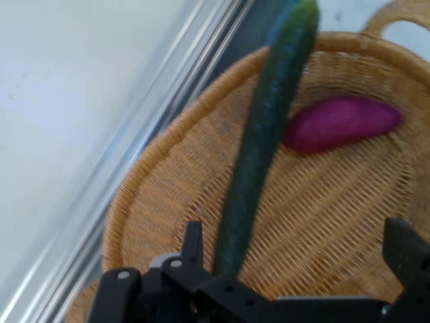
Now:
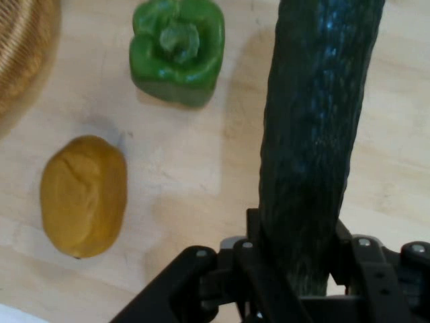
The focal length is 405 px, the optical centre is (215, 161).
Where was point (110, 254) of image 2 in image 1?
out of view
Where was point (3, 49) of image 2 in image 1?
out of view
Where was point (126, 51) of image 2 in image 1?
out of view
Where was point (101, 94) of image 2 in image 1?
out of view
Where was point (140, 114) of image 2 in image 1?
out of view
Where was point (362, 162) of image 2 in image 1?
out of view
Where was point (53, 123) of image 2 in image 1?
out of view
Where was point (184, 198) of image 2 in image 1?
out of view
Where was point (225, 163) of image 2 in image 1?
out of view
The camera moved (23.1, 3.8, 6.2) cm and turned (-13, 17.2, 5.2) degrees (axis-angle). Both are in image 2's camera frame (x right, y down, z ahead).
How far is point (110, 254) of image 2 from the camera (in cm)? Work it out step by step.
Same point in image 1: out of view, so can't triangulate
Depth by eye ≈ 33.9 cm
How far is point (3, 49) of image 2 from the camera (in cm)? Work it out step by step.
Same point in image 1: out of view, so can't triangulate
Depth by eye ≈ 28.4 cm
